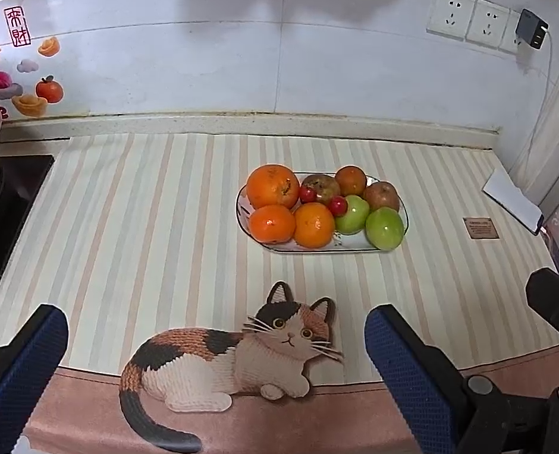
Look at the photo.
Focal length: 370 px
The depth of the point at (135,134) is 66 centimeters.
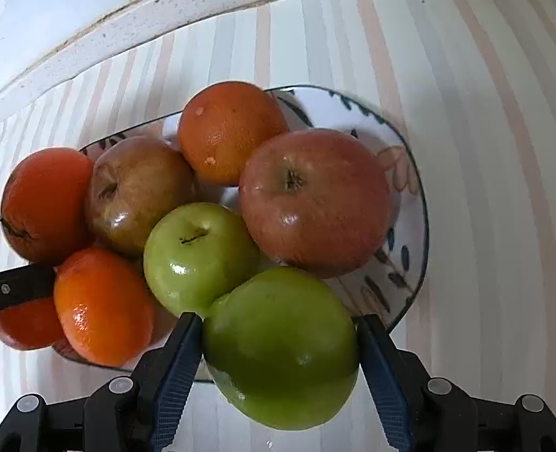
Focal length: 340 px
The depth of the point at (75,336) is 14 centimeters.
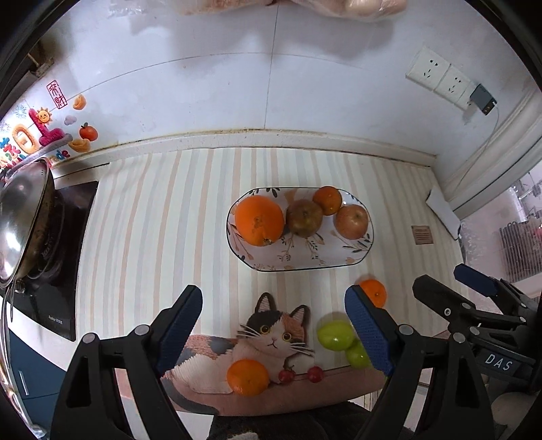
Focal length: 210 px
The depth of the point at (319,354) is 30 centimeters.
